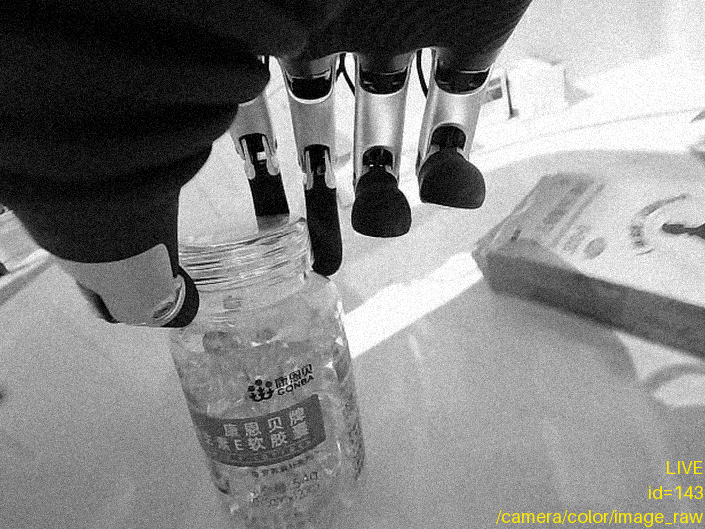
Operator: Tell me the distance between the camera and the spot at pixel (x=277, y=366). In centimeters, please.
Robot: The range from the camera to the spot at pixel (x=277, y=366) is 8.6 cm.
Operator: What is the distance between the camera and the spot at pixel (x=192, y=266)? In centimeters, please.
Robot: From the viewpoint of this photo, the spot at pixel (x=192, y=266) is 8.3 cm away.
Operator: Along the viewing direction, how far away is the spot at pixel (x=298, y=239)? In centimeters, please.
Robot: Along the camera's viewing axis, the spot at pixel (x=298, y=239) is 8.9 cm out.
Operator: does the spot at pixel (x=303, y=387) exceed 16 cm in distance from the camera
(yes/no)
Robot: no
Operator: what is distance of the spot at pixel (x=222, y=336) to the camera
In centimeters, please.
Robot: Relative to the camera, the spot at pixel (x=222, y=336) sits at a depth of 8.5 cm.
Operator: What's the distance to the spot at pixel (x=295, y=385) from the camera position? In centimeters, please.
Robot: The spot at pixel (x=295, y=385) appears at a camera distance of 8.9 cm.
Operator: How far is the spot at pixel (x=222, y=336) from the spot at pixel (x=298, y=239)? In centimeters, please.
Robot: Measured in 3D, the distance from the spot at pixel (x=222, y=336) to the spot at pixel (x=298, y=239) is 3.0 cm.
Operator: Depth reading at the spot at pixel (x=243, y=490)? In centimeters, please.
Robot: The spot at pixel (x=243, y=490) sits 9.3 cm from the camera.
